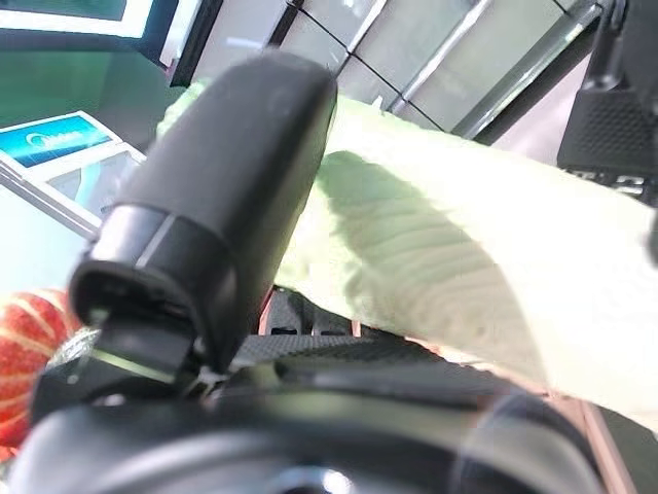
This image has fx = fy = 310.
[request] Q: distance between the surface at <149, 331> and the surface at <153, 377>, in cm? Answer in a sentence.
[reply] A string stretched from the surface at <149, 331> to the surface at <153, 377> would measure 0.8cm.
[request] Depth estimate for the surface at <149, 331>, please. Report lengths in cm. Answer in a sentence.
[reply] The distance from the camera to the surface at <149, 331> is 5.7cm.
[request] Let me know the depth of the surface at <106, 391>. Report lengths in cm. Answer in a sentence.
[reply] The camera sees the surface at <106, 391> at a depth of 5.3cm.
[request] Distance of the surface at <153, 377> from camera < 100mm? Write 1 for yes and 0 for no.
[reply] 1
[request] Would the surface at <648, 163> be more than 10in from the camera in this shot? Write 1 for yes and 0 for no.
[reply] 0
